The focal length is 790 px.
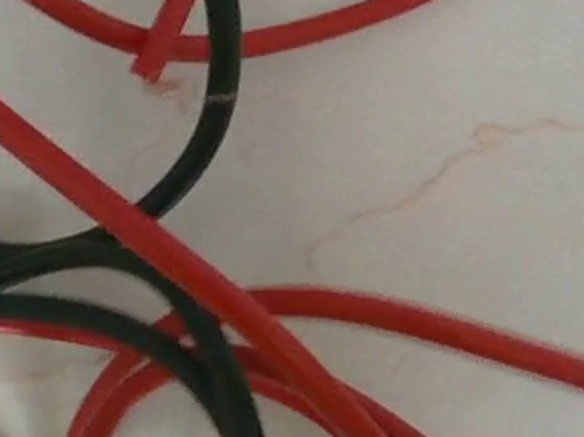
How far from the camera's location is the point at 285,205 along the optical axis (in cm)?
11.0

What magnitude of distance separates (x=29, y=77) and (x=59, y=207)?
0.02m

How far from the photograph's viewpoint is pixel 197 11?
103mm

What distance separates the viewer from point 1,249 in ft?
0.34

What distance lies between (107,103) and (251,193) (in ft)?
0.07

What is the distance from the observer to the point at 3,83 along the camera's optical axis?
100 millimetres

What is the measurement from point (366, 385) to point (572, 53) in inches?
2.11

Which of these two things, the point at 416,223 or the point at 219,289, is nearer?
the point at 219,289

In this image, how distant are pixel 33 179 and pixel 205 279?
3.0 cm

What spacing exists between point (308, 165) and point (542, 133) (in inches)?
1.28

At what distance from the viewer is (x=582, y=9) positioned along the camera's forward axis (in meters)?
0.11

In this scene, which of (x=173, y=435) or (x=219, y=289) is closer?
(x=219, y=289)

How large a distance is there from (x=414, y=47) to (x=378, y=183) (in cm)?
1.8

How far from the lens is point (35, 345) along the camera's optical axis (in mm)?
107

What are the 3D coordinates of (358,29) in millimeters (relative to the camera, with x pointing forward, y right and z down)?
(107, 8, -24)

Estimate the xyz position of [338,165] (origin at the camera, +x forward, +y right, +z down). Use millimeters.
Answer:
(110, 6, -7)

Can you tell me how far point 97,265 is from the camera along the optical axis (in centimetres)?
10.2

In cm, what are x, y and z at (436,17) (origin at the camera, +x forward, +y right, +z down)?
(10.9, 1.8, -2.6)

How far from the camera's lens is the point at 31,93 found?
0.332ft

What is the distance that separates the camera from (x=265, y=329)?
9.3 centimetres
